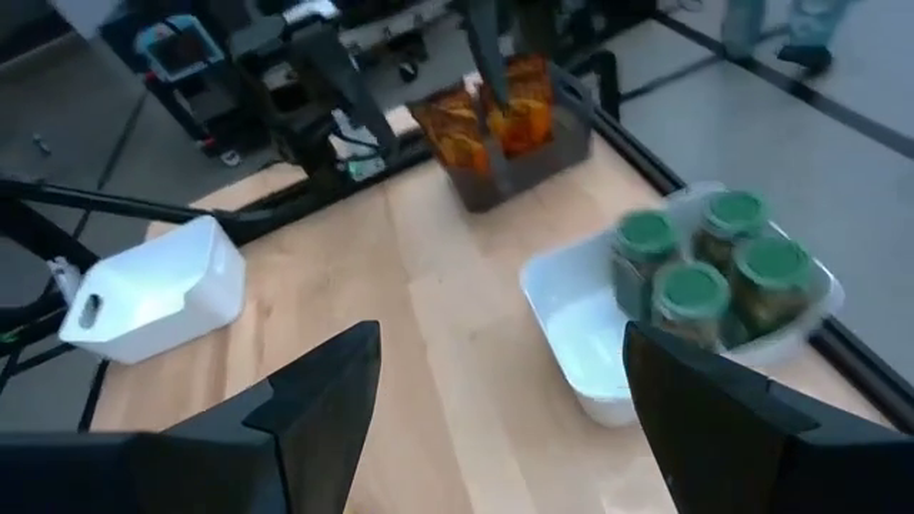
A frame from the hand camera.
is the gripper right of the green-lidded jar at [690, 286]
no

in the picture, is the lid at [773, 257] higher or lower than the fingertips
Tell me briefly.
In the picture, the lid at [773, 257] appears higher than the fingertips.

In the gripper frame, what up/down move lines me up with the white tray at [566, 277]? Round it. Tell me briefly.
Shift 0.11 metres down.

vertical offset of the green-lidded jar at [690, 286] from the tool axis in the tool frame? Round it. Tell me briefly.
Shift 0.07 metres down.

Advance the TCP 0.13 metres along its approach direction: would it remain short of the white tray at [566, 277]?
yes

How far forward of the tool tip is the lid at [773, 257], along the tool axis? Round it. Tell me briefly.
0.19 metres or so.

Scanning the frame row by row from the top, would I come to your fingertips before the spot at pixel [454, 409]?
Yes.

